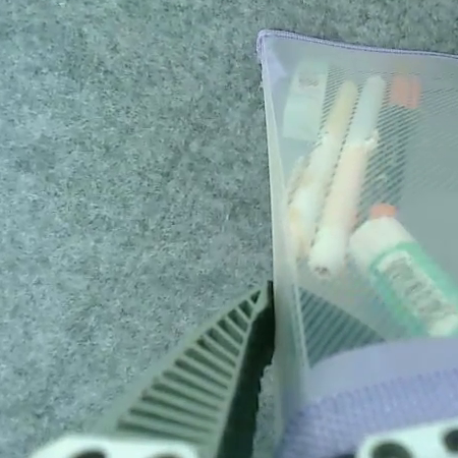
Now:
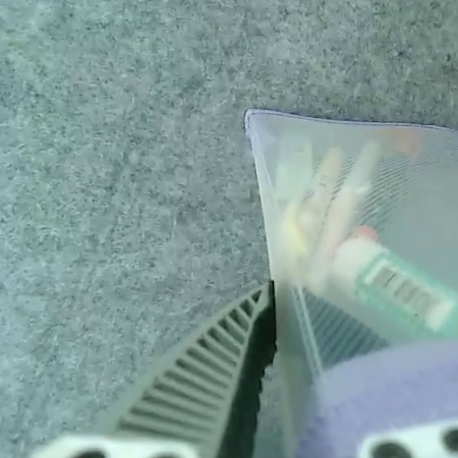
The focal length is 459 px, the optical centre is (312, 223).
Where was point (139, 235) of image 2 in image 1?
[190, 226]
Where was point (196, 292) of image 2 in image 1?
[238, 290]
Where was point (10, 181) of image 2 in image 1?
[68, 155]
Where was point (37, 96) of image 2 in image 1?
[106, 72]
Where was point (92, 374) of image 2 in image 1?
[124, 358]
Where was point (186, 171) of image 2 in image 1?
[245, 166]
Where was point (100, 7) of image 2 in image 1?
out of view
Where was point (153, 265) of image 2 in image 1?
[199, 257]
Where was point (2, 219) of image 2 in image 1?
[55, 192]
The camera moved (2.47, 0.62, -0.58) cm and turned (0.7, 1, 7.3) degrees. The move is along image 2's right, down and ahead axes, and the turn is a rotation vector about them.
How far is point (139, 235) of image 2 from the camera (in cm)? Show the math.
Match in image 1: (190, 226)
Lens distortion: small
Without the rotation = (190, 226) rotated by (-0.7, -1, -7.3) degrees = (183, 248)
Shift in x = 183 − 139 = 44 px
Pixels from centre = 183 − 312 = -129 px
Depth = (focal length × move right − pixels from centre × move ahead) ÷ shift = (459 × 2.47 − (-129) × (-0.58)) ÷ 44 = (1133.73 − 74.82) ÷ 44 = 1058.91 ÷ 44 = 24.1 cm
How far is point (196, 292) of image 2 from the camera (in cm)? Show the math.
Match in image 1: (238, 290)
Lens distortion: small
Without the rotation = (238, 290) rotated by (-0.7, -1, -7.3) degrees = (239, 305)
Shift in x = 239 − 196 = 43 px
Pixels from centre = 239 − 312 = -73 px
Depth = (focal length × move right − pixels from centre × move ahead) ÷ shift = (459 × 2.47 − (-73) × (-0.58)) ÷ 43 = (1133.73 − 42.34) ÷ 43 = 1091.39 ÷ 43 = 25.4 cm
